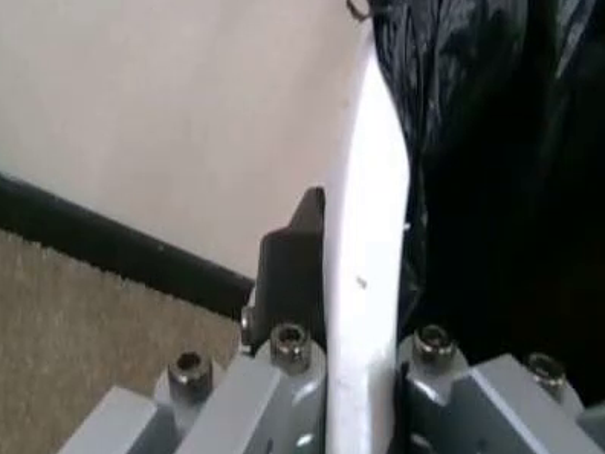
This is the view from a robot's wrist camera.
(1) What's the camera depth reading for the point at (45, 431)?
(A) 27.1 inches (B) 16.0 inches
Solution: B
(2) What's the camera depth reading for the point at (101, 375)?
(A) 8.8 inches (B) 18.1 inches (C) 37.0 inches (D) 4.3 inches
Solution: B
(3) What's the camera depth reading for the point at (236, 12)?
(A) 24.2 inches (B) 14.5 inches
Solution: B
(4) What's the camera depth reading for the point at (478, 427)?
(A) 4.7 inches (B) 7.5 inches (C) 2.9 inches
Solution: C
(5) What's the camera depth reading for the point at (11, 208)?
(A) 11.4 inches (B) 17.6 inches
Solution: B
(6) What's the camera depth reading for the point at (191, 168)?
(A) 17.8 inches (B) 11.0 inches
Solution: A
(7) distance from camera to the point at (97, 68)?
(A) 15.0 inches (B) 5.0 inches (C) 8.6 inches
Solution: A
